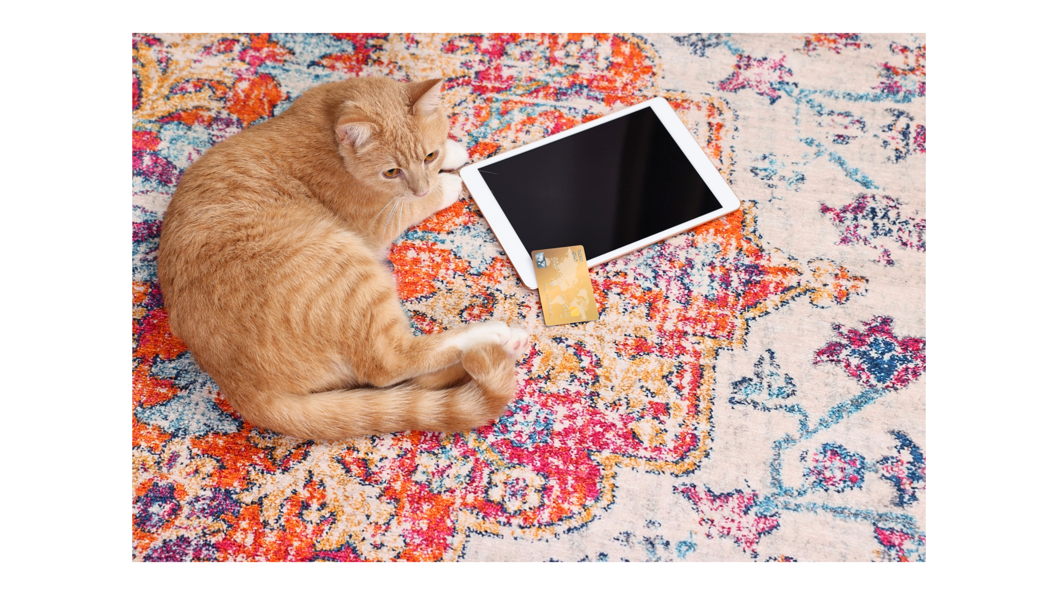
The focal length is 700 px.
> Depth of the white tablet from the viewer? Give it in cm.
73.2cm
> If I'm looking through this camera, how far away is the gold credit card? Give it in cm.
70.8cm
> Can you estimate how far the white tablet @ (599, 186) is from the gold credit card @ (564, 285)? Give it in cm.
11.2cm
